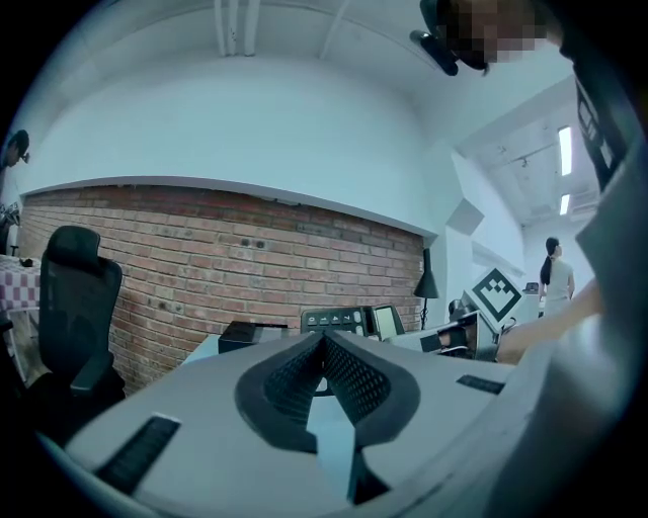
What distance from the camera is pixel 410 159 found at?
906 millimetres

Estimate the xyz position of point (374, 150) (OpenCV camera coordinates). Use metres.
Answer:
(0.307, -0.644, 0.792)

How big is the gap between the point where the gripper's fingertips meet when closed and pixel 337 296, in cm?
67.1

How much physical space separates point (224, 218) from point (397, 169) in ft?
3.365

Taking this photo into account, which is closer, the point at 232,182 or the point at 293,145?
the point at 232,182

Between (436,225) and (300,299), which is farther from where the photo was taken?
(436,225)

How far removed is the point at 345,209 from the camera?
2.386 feet

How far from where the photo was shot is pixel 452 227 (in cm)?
86.1

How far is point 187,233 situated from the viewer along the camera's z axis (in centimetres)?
56.6

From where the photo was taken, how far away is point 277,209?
715 mm

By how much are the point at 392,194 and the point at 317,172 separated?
1.449ft

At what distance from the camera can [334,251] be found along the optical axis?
783mm

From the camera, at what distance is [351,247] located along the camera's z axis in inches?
32.18

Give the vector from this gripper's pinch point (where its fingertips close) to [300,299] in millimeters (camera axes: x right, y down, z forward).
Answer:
(-119, 156, 590)

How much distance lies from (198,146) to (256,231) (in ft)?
1.639

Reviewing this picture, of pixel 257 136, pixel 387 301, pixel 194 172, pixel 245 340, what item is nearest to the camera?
pixel 245 340

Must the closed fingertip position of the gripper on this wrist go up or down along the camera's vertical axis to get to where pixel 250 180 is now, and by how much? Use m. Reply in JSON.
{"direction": "up", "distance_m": 0.364}

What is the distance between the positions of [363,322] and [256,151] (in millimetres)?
763

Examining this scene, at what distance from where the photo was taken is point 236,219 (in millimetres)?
647

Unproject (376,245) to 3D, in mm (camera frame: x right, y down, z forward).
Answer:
(309, -62, 869)

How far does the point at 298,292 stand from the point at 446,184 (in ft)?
3.854

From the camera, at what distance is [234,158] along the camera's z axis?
1.766 ft

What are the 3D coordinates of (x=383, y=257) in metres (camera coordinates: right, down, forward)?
(0.357, 0.010, 0.876)

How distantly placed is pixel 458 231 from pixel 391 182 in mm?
635

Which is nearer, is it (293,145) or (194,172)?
(194,172)

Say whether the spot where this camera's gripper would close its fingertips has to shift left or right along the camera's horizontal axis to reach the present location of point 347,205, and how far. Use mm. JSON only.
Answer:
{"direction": "right", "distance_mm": 105}

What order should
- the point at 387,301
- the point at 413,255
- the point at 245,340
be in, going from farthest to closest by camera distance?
the point at 413,255 → the point at 387,301 → the point at 245,340
